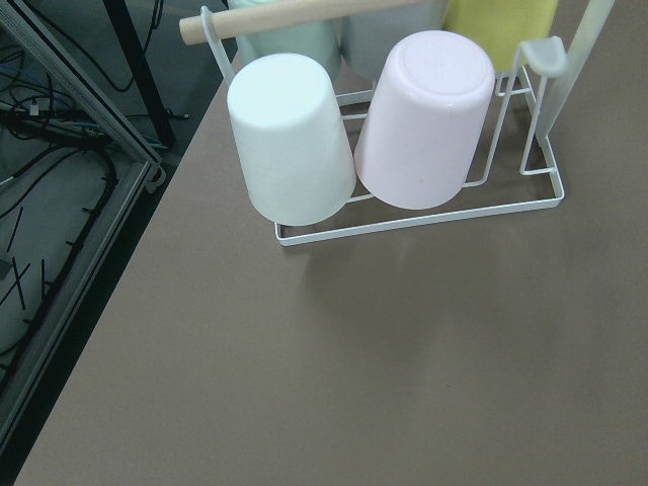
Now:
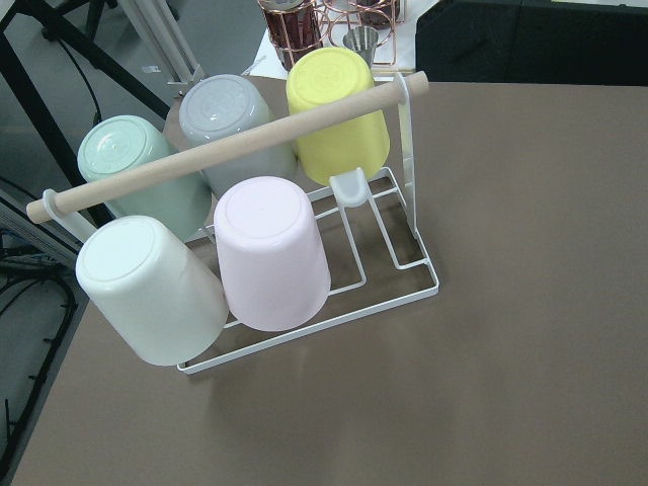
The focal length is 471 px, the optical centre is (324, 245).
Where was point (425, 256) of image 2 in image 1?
[552, 165]
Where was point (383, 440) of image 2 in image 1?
[481, 340]
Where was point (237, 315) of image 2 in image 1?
[371, 186]
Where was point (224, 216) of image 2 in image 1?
[401, 62]
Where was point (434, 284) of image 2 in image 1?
[557, 195]
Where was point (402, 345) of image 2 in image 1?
[512, 252]
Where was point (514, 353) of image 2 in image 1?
[631, 278]
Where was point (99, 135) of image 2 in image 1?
out of view
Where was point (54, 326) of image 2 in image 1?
[94, 197]
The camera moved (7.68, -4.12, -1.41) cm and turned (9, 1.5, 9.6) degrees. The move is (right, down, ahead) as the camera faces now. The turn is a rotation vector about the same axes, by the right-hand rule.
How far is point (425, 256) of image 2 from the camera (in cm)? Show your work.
Same point in image 1: (552, 165)
Lens distortion: small
Corrected for the turn = (552, 165) rotated by (-9, -1.5, -9.6) degrees = (523, 205)
Parallax in x = 523 - 425 = 98 px
Pixels from centre = 523 - 324 = 199 px
Depth = (focal length * move right - pixels from centre * move ahead) / parallax = (471 * 7.68 - 199 * (-1.41)) / 98 = (3617.28 - (-280.59)) / 98 = 3897.87 / 98 = 39.8 cm
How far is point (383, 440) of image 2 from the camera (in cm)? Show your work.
Same point in image 1: (481, 340)
Lens distortion: small
Corrected for the turn = (481, 340) rotated by (-9, -1.5, -9.6) degrees = (494, 391)
Parallax in x = 494 - 383 = 111 px
Pixels from centre = 494 - 324 = 170 px
Depth = (focal length * move right - pixels from centre * move ahead) / parallax = (471 * 7.68 - 170 * (-1.41)) / 111 = (3617.28 - (-239.7)) / 111 = 3856.98 / 111 = 34.7 cm
